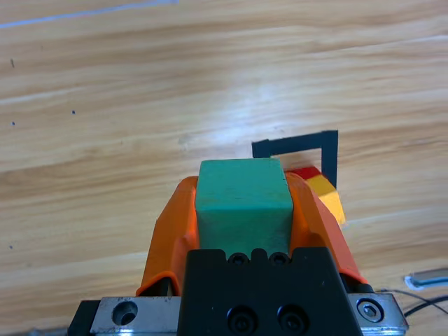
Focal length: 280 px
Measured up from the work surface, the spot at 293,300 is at 0.259 metres.
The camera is 0.307 metres above the work surface.
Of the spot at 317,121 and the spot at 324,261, the spot at 317,121 is lower.
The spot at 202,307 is 0.259 metres above the work surface.
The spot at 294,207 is 0.212 metres above the work surface.
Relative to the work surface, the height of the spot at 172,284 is 0.240 metres.
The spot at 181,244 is 0.228 metres above the work surface.
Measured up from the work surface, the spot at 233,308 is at 0.260 metres.
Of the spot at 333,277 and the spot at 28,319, the spot at 28,319 is lower.
